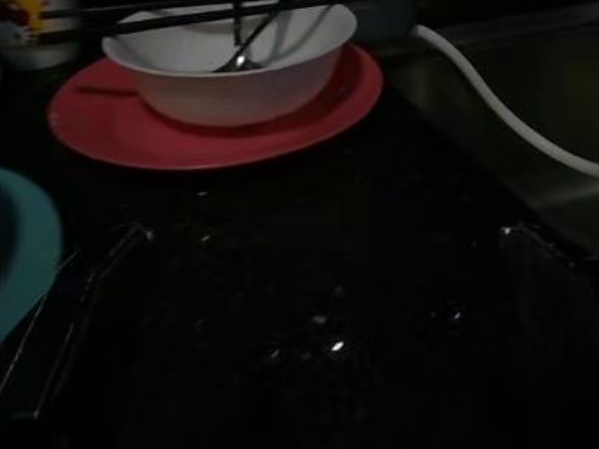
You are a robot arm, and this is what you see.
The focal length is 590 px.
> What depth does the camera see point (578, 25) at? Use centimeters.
57.4
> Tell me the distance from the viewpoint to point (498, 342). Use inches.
9.0
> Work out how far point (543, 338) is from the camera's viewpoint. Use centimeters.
9.4
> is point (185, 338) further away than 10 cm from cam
yes
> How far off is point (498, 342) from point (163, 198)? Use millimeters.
183
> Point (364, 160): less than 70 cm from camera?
yes
